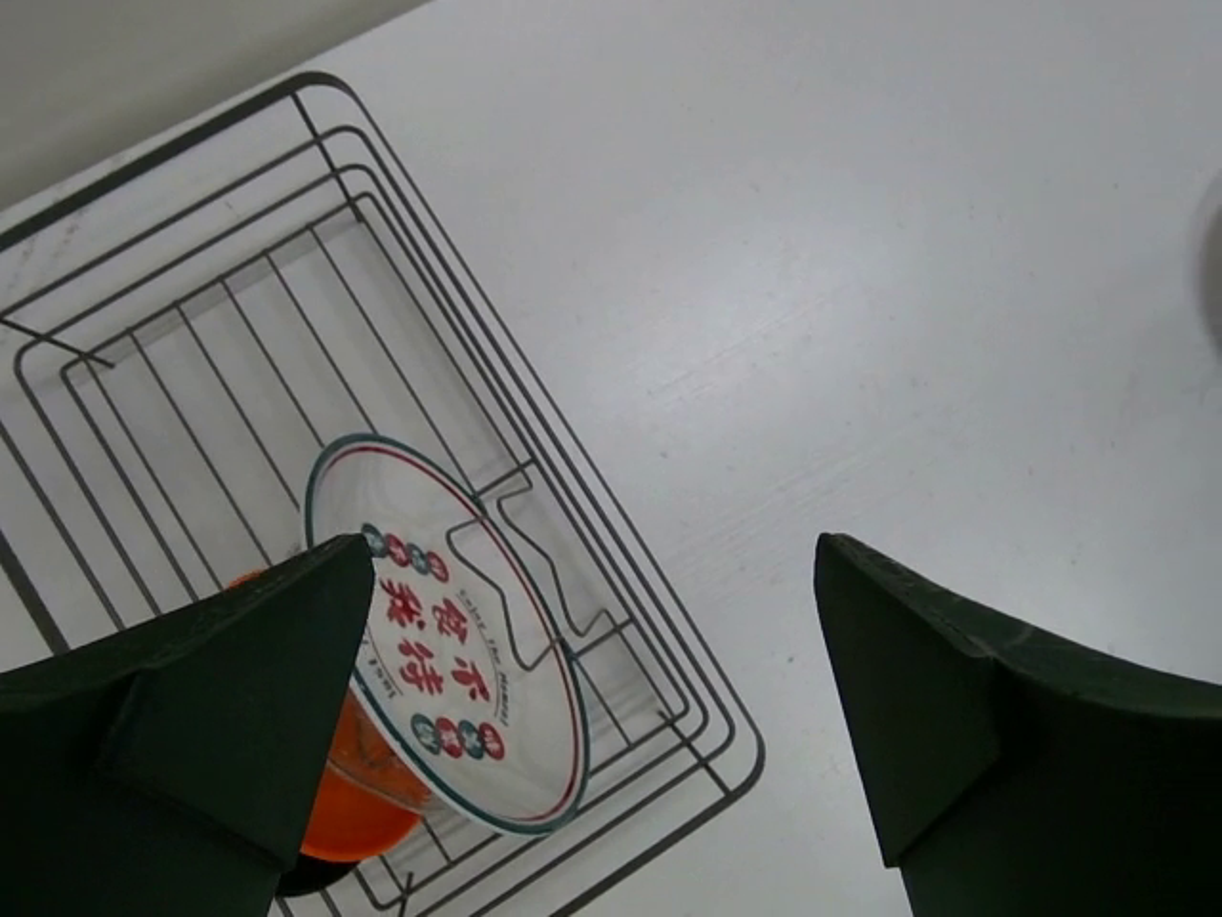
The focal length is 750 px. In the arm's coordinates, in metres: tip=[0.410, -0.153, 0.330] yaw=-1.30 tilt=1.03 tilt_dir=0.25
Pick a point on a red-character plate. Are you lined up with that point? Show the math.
Red-character plate: pixel (493, 734)
Going straight down, the gripper lands at: (587, 568)
Gap right in the picture: about -0.043 m
Gap up in the picture: about -0.076 m
Picture right, in the arm's axes = (cos(yaw), sin(yaw)) = (cos(-1.30), sin(-1.30)) = (0.267, -0.964)
Picture up, in the arm's axes = (-sin(yaw), cos(yaw)) = (0.964, 0.267)
Move = gap right * picture right + gap up * picture up = -0.043 * (0.267, -0.964) + (-0.076) * (0.964, 0.267) = (-0.085, 0.021) m
Target = tip + move = (0.410, -0.153) + (-0.085, 0.021) = (0.325, -0.132) m
Length of the move = sqrt((-0.085)^2 + 0.021^2) = 0.088 m
Lined up (within 0.02 m)? 0.088 >= 0.02, so no
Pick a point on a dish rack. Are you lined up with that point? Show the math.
Dish rack: pixel (243, 297)
Going straight down, the gripper lands at: (587, 568)
Gap right in the picture: about -0.211 m
Gap up in the picture: about 0.166 m
Picture right, in the arm's axes = (cos(yaw), sin(yaw)) = (cos(-1.30), sin(-1.30)) = (0.267, -0.964)
Picture up, in the arm's axes = (-sin(yaw), cos(yaw)) = (0.964, 0.267)
Move = gap right * picture right + gap up * picture up = -0.211 * (0.267, -0.964) + 0.166 * (0.964, 0.267) = (0.104, 0.248) m
Target = tip + move = (0.410, -0.153) + (0.104, 0.248) = (0.514, 0.095) m
Length of the move = sqrt(0.104^2 + 0.248^2) = 0.269 m
Lined up (within 0.02 m)? 0.269 >= 0.02, so no
